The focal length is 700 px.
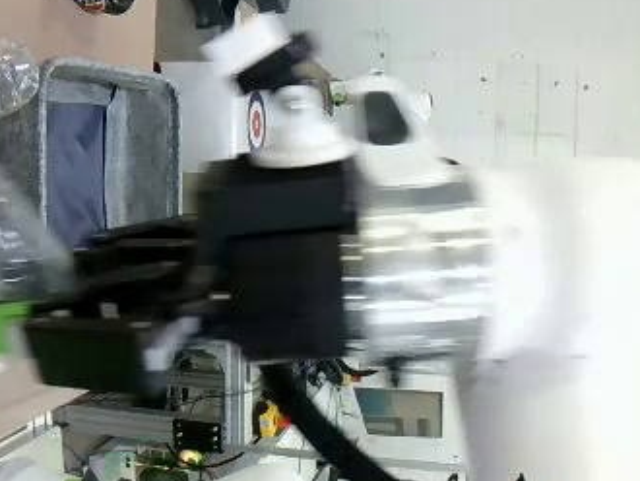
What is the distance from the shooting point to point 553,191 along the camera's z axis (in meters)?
0.280

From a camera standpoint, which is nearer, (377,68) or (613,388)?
(613,388)

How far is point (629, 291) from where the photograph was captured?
27.0 cm

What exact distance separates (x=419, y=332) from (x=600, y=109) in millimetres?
3158

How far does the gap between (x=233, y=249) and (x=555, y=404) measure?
0.152m

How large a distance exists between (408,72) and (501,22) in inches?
20.34

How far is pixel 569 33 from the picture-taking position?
3.099 metres

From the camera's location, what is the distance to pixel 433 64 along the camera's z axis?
3.302m

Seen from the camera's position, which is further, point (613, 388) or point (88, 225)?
point (88, 225)

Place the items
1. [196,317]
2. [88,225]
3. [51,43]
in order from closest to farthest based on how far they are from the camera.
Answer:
[196,317], [51,43], [88,225]

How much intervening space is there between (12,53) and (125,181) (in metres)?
0.387

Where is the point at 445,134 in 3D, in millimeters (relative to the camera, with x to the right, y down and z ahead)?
(598, -509, 3318)

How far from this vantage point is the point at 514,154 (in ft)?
10.606

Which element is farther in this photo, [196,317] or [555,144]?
[555,144]

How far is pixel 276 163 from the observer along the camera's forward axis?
0.930 ft

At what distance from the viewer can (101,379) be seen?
255 mm

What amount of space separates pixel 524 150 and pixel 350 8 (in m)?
1.092

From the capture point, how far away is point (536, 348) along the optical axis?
285 mm

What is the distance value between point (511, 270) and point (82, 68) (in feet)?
1.566

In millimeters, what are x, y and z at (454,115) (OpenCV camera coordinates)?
(644, -602, 3302)

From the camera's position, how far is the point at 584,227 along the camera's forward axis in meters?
0.269

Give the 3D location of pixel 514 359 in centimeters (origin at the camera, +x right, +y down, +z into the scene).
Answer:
(8.4, 5.0, 29.2)

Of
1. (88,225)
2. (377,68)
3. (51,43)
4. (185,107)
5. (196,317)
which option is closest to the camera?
(196,317)
